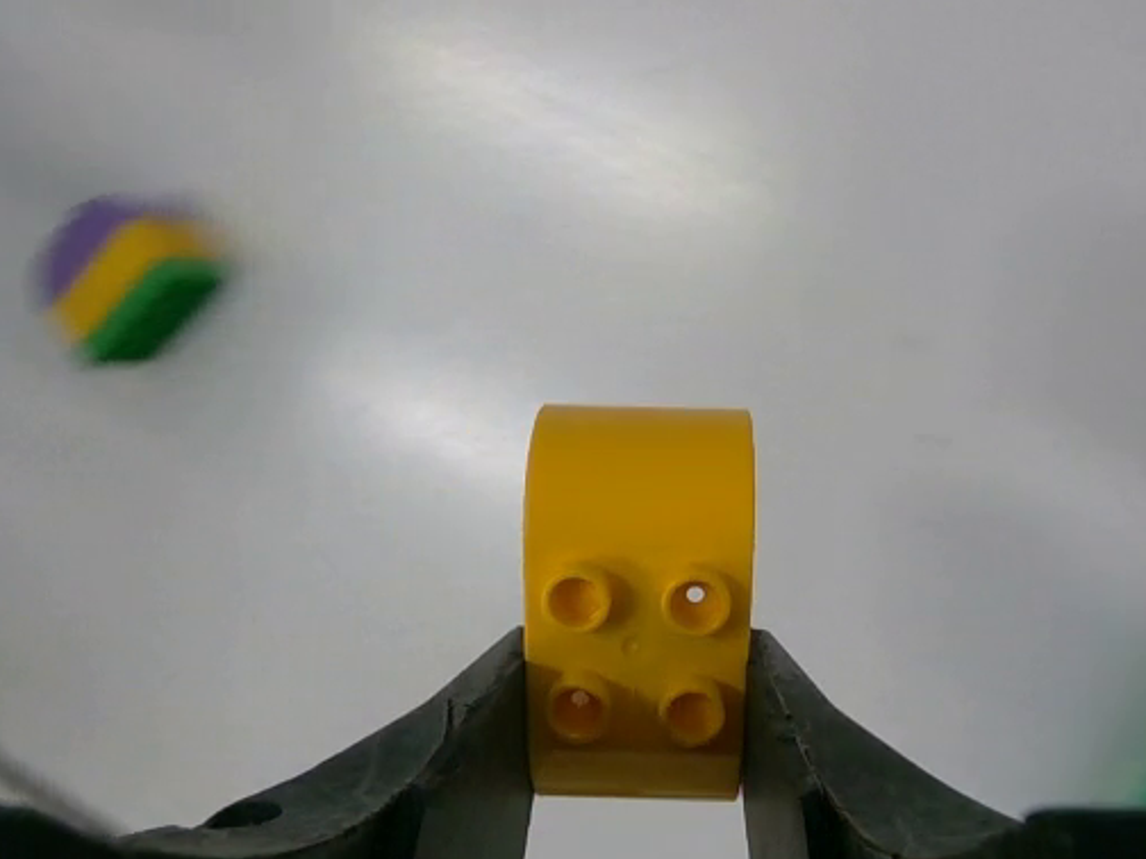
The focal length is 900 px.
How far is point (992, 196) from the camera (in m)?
0.301
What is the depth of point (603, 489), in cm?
12.5
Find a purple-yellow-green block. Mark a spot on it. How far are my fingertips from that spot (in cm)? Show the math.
Where the fingertips would meet: at (639, 649), depth ≈ 14.9 cm
Purple-yellow-green block: at (130, 269), depth ≈ 35.9 cm
Ahead = object depth - fingertip depth = 35.9 - 14.9 = 21.0 cm
Right of the fingertips ≈ -21.4 cm
Down from the fingertips ≈ -12.8 cm
Distance = √(ahead² + right² + down²) = √(21.0² + (-21.4)² + (-12.8)²) = 32.6 cm
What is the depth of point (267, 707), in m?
0.431
